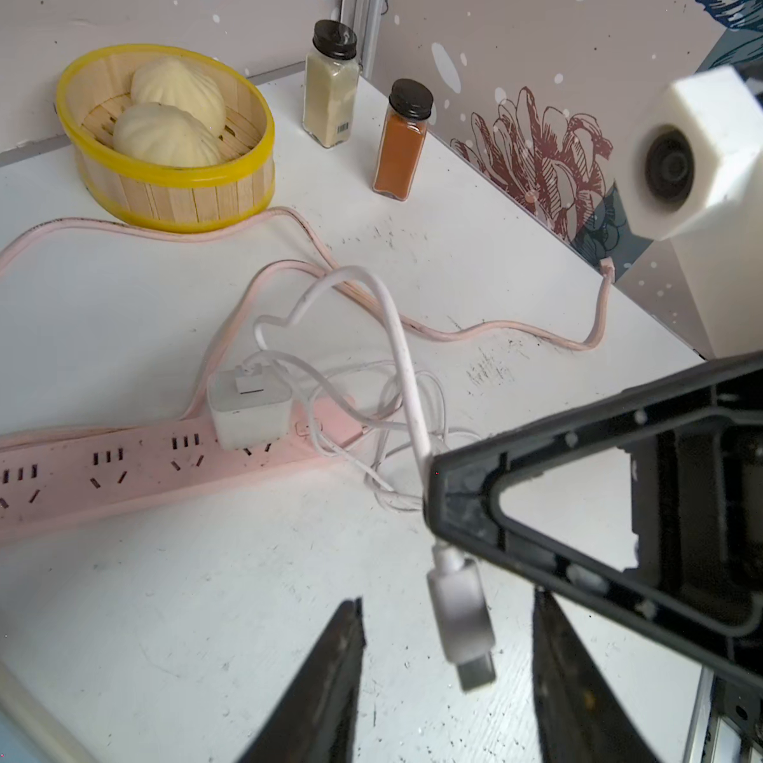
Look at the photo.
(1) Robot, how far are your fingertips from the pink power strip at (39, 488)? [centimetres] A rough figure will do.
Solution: approx. 28 centimetres
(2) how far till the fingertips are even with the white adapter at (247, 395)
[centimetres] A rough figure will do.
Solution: approx. 16 centimetres
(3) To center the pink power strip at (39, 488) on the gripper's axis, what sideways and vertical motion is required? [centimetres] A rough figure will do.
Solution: 23 centimetres left, 8 centimetres down
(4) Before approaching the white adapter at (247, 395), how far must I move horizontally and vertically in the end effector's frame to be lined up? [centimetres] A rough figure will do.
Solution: 11 centimetres left, 4 centimetres down
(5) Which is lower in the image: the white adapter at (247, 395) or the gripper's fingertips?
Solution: the gripper's fingertips
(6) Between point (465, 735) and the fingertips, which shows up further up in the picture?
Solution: the fingertips
